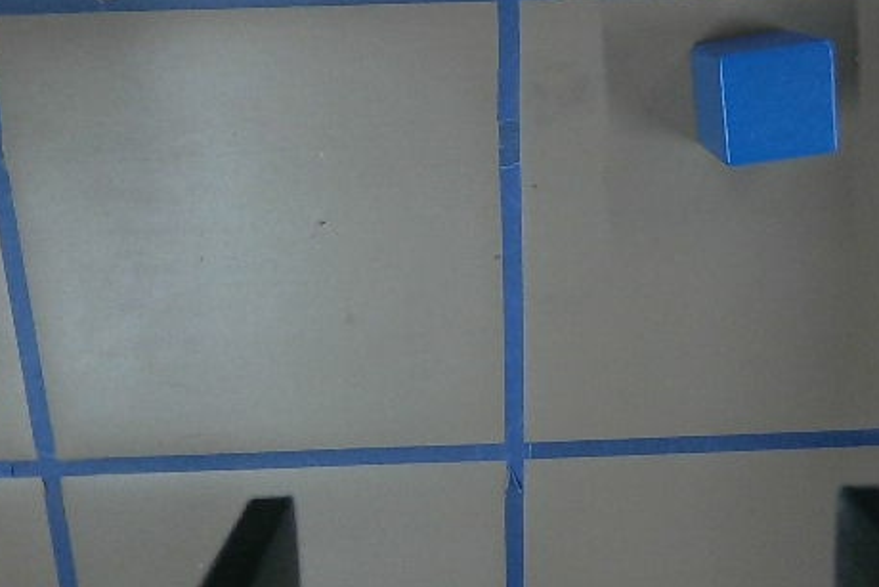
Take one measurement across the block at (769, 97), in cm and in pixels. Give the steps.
Actual size ≈ 6.1 cm
Edges: (697, 104), (834, 91)
Size in pixels = sqrt((834 - 697)^2 + (104 - 91)^2) = 138 px
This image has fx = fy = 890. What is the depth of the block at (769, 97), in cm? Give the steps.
Depth = focal length * actual size / size in pixels = 890 * 6.1 / 138 = 39.3 cm
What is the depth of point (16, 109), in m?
0.42
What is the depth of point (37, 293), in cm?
44.3
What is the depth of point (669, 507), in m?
0.48
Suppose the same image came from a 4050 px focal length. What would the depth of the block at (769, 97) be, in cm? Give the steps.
Depth = focal length * actual size / size in pixels = 4050 * 6.1 / 138 = 179.0 cm
